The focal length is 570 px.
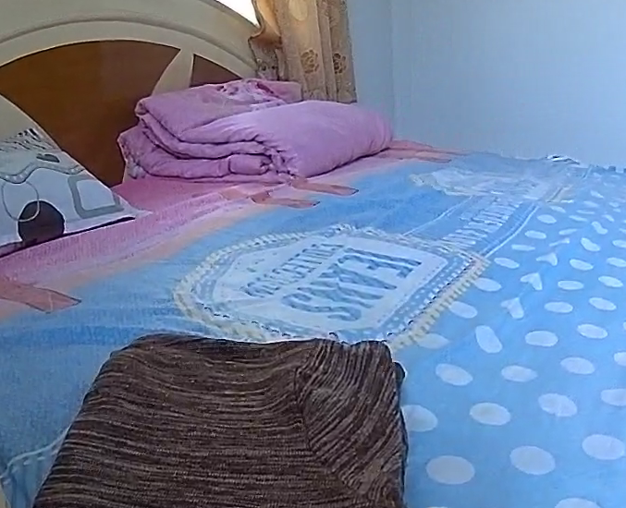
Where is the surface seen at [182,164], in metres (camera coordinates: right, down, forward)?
(-0.289, -0.208, 1.256)

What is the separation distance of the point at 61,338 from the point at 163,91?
1051 mm

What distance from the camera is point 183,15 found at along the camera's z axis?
1427mm

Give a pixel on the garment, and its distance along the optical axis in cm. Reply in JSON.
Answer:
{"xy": [241, 505], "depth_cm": 26.6}

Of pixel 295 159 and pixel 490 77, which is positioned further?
pixel 490 77

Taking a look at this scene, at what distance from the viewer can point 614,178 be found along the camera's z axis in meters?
1.22

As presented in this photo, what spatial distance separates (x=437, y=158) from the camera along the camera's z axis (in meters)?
1.42

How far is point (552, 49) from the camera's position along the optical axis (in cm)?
211.2

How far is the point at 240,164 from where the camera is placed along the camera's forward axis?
119.1 cm

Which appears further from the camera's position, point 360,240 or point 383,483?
point 360,240

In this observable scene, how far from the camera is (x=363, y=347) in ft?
1.33

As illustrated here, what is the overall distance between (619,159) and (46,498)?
234.1cm

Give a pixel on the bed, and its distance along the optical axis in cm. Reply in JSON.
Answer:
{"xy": [602, 385], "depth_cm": 41.3}

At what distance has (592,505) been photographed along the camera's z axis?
0.28 meters

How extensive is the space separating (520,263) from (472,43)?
193.8 centimetres

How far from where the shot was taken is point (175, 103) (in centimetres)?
130.7

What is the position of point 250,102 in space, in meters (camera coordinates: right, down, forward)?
(-0.155, -0.393, 1.424)

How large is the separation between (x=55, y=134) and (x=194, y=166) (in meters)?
0.33
